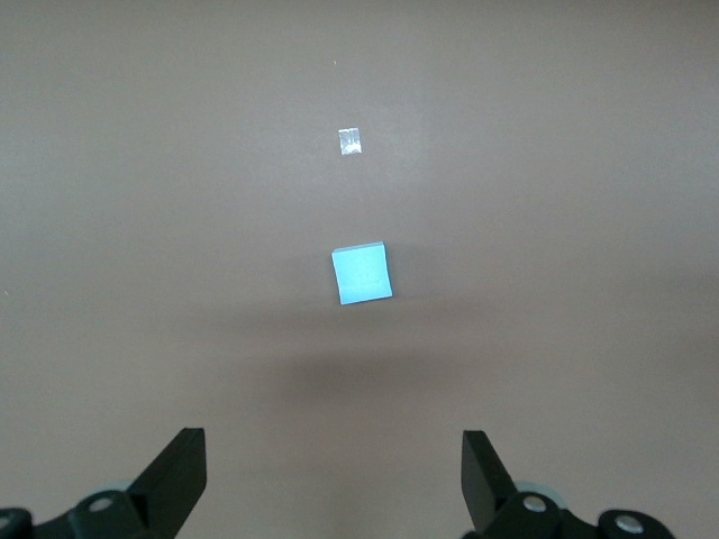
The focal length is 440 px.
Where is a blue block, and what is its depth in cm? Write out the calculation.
Location: (361, 264)
Edges: (357, 246), (366, 300)
Span in the image = √((366 - 357)² + (300 - 246)²) = 55 px
Actual span ≈ 6.3 cm
Depth = focal length × actual span / span in the image = 440 × 6.3 / 55 = 50.4 cm
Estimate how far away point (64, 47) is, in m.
0.508
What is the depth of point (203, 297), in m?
0.553
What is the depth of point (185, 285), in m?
0.551
